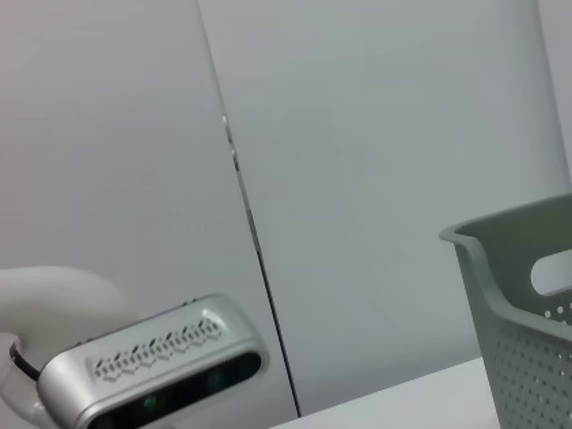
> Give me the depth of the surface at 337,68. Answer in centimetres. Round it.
87
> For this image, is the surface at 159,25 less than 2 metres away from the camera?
yes
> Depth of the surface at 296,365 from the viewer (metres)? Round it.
0.89
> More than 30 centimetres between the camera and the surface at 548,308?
yes
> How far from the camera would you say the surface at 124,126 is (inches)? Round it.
33
